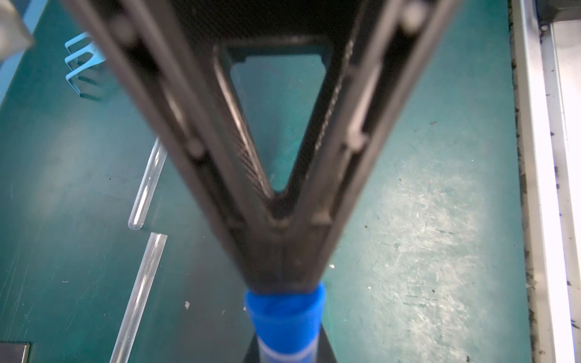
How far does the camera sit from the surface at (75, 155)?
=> The surface at (75, 155) is at a depth of 0.265 m.
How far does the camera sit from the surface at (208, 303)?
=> The surface at (208, 303) is at a depth of 0.185 m.
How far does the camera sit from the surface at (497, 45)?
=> The surface at (497, 45) is at a depth of 0.179 m.
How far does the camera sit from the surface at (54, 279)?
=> The surface at (54, 279) is at a depth of 0.229 m.
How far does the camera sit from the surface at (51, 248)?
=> The surface at (51, 248) is at a depth of 0.241 m.
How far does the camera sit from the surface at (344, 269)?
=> The surface at (344, 269) is at a depth of 0.166 m.
